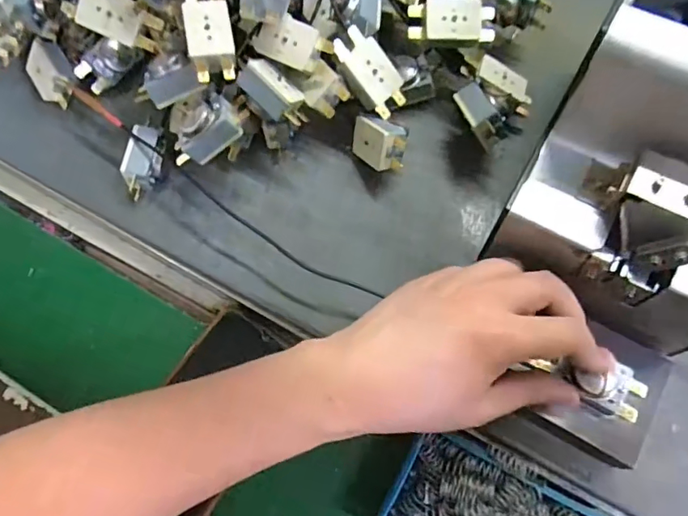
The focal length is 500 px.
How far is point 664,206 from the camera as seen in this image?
233 millimetres

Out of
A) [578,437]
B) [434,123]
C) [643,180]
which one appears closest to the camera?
[643,180]

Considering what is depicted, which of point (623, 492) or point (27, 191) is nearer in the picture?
point (623, 492)

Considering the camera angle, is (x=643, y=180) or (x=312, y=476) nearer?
(x=643, y=180)

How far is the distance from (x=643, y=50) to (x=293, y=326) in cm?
24.3

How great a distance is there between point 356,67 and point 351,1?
0.053 meters

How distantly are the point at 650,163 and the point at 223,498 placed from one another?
1.029 ft

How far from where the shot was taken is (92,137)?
388mm

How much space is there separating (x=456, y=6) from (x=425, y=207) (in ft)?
0.444

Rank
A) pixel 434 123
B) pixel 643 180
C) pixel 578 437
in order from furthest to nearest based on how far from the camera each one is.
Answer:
pixel 434 123, pixel 578 437, pixel 643 180

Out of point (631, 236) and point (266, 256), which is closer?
point (631, 236)

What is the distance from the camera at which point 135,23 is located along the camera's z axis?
0.329 meters

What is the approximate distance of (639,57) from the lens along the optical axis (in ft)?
0.723

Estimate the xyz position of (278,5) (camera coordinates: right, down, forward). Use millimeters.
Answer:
(-41, -156, 311)

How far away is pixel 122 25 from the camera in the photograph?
0.327m

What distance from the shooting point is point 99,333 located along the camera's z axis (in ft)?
1.343

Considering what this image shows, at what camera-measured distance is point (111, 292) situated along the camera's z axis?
40.9 cm

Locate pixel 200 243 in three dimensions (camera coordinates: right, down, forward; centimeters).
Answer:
(-10.1, -1.1, 35.5)

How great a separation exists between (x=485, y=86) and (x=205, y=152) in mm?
189

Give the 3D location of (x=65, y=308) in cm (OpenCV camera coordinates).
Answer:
(-21.6, 3.9, 39.1)

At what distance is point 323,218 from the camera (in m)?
0.352

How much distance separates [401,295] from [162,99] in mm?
207

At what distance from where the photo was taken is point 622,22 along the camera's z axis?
8.56 inches
